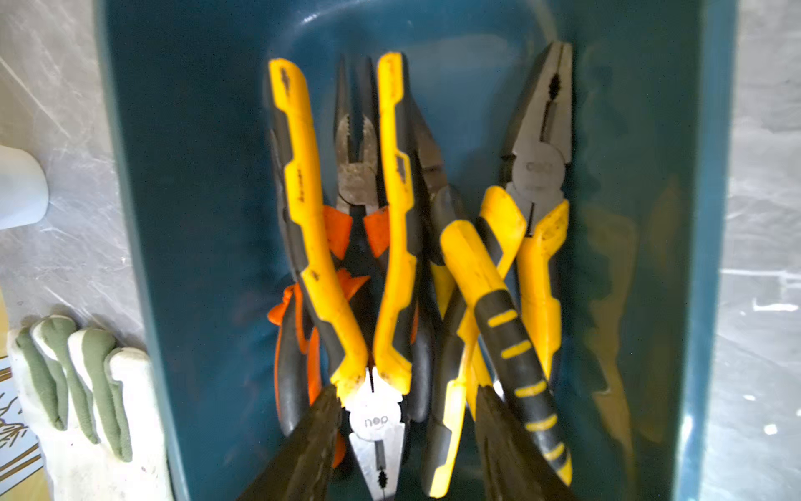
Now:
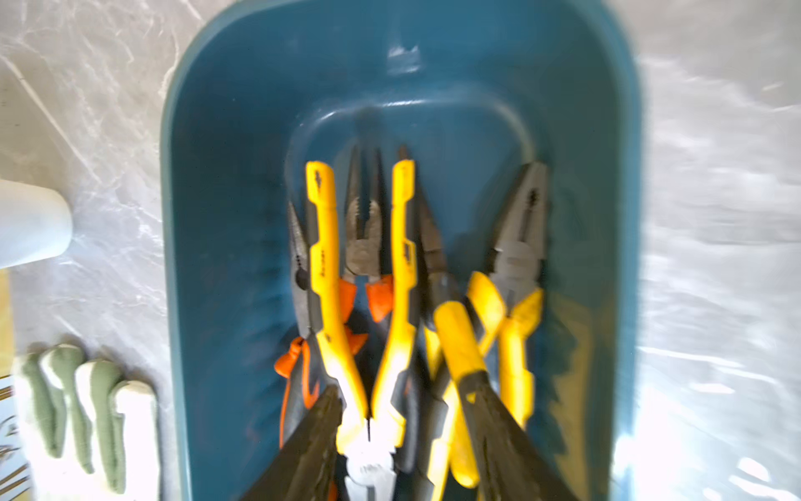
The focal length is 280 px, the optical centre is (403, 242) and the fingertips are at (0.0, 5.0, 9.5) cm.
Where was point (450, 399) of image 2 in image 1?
[466, 332]
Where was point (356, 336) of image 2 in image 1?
[357, 277]
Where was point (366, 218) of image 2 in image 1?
[359, 139]
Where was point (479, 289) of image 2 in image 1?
[494, 205]
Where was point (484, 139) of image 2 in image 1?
[492, 28]
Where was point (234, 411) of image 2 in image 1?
[222, 362]
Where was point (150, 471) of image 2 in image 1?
[154, 439]
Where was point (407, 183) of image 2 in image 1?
[395, 80]
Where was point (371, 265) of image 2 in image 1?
[368, 192]
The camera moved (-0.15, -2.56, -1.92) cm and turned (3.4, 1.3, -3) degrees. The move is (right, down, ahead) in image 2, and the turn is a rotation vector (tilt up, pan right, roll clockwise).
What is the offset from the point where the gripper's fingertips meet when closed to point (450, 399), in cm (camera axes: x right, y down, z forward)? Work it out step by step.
Match in image 1: (466, 332)
Lens distortion: small, but non-square pixels can throw off triangulation
Depth ~ 12.6 cm
Right of the camera ~ 2.1 cm
Down from the camera ~ 6.6 cm
From the fingertips = (right, down, depth) - fingertips = (2.1, 6.6, 12.6) - (0.0, 5.0, 9.5) = (2.1, 1.6, 3.1) cm
If I closed now, would that point be between the fingertips? no
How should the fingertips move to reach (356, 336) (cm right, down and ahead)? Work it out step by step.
Match in image 1: (357, 277)
Lens distortion: small, but non-square pixels can throw off triangulation
Depth ~ 15.4 cm
Right of the camera ~ -2.6 cm
Down from the camera ~ 4.9 cm
From the fingertips = (right, down, depth) - fingertips = (-2.6, 4.9, 15.4) - (0.0, 5.0, 9.5) = (-2.6, -0.1, 5.9) cm
If I closed now, would that point be between the fingertips? no
